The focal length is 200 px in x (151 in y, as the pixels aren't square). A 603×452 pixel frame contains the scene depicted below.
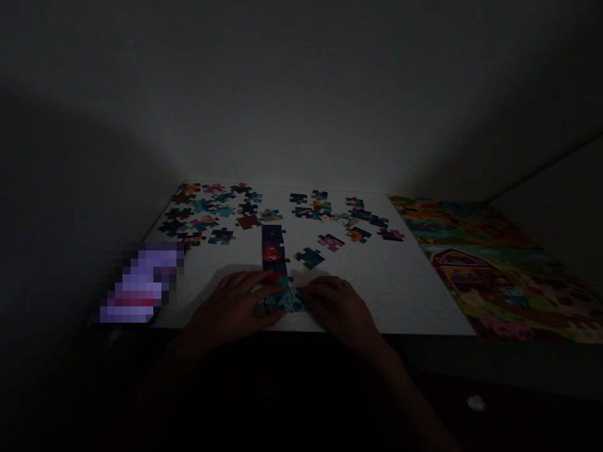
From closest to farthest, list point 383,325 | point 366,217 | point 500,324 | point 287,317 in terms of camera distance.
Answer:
point 287,317
point 383,325
point 500,324
point 366,217

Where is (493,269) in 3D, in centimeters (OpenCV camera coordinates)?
(40.1, 12.3, 46.9)

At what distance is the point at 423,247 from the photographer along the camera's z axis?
477mm

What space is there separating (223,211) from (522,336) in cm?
61.7

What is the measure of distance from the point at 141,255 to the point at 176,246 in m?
0.056

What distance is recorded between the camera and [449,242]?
51.0 cm

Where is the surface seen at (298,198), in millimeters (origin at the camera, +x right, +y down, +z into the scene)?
(-10, -98, 534)

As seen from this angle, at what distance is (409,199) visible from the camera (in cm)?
63.5

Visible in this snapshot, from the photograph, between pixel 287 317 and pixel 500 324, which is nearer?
pixel 287 317

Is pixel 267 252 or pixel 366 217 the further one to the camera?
pixel 366 217

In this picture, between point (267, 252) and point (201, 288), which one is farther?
point (267, 252)

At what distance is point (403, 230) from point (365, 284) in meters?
0.228

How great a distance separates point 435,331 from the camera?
34.0 cm

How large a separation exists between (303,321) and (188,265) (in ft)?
0.749

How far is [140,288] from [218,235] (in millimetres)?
173

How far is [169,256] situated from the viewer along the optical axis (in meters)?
0.314

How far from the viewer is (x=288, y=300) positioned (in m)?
0.317

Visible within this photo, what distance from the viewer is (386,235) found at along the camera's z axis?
0.485 m

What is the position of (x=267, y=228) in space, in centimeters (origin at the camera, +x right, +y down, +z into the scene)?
(-7.7, 0.9, 42.7)

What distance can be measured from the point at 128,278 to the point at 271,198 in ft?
1.209

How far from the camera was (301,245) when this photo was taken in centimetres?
40.9

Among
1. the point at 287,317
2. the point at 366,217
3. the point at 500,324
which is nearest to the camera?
the point at 287,317

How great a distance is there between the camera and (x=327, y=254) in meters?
0.404
